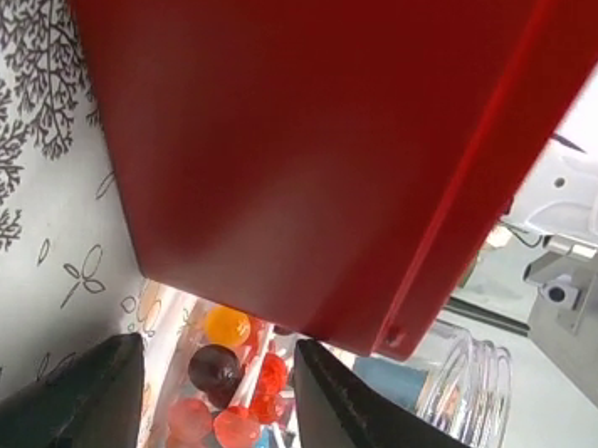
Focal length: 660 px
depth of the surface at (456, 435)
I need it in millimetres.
193
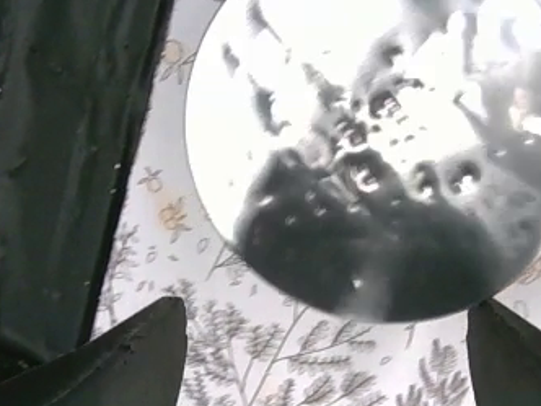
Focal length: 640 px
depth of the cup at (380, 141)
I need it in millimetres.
129
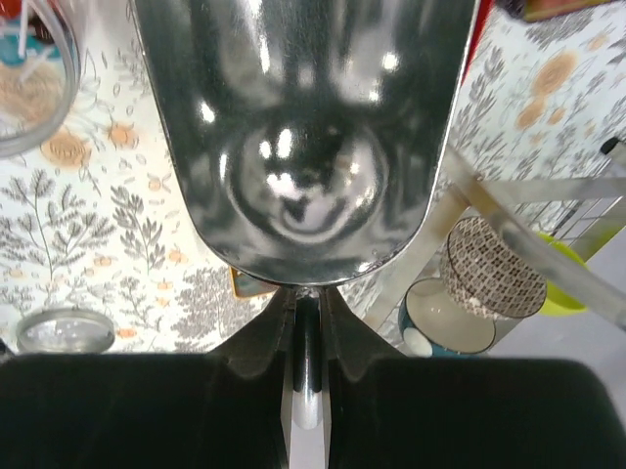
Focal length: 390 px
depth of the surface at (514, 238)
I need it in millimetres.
287
